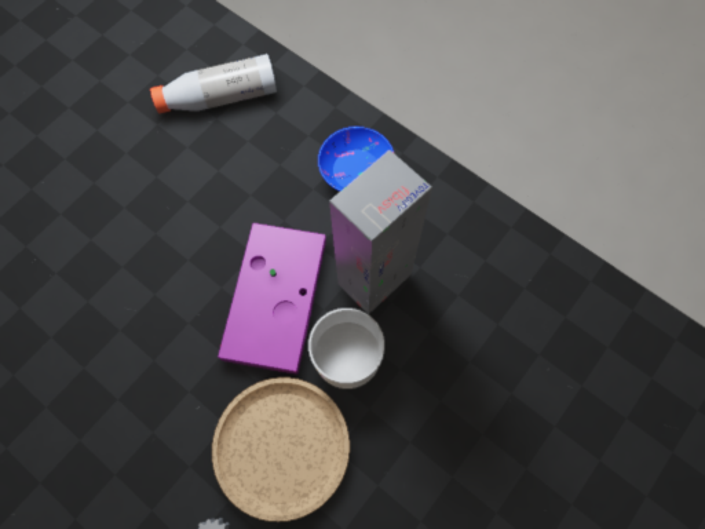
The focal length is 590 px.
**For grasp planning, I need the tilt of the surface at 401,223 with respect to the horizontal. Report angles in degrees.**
89

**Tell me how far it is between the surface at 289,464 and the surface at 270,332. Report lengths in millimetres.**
133

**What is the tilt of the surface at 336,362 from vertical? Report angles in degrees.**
90

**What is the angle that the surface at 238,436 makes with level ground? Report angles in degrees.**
1

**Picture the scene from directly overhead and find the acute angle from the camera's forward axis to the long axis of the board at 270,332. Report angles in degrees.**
12

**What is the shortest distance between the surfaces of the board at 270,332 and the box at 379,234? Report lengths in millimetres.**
23

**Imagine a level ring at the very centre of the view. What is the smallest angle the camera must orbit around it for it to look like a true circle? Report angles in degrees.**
21

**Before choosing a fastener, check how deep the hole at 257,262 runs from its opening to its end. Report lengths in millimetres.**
10

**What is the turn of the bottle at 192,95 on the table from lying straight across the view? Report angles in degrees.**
16

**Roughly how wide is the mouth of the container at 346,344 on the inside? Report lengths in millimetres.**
71

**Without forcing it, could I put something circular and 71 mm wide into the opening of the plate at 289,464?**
Yep.

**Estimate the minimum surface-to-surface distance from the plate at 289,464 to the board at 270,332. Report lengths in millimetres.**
7

